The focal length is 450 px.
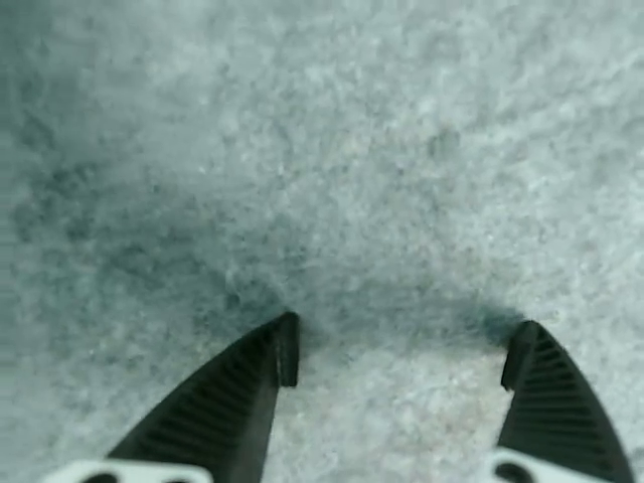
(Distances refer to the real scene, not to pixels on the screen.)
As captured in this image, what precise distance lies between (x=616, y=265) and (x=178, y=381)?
0.12m

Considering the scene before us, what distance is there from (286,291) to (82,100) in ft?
0.20

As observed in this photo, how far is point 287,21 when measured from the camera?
96mm

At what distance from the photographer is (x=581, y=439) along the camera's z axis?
8.0 cm

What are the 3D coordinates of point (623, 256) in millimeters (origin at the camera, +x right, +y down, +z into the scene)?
(71, 3, 112)

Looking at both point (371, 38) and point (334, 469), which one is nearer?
point (371, 38)

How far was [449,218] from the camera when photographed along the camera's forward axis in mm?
109

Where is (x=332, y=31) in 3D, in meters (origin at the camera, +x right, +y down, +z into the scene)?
(0.000, -0.045, 0.097)

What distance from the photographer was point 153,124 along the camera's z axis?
0.331 ft

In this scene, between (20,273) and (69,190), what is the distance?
25 mm

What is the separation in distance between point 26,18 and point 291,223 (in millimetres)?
70

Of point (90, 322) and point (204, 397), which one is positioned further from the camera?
point (90, 322)

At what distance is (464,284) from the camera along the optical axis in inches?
4.46

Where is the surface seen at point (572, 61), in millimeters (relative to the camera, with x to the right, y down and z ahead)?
(52, -39, 100)

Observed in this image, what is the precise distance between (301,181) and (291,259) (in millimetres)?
19

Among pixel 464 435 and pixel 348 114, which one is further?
pixel 464 435

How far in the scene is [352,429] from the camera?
0.407ft

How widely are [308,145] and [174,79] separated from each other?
0.03 metres

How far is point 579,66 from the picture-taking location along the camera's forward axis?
10.0cm

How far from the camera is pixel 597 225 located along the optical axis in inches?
4.33

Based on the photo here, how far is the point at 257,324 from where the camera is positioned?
0.12m
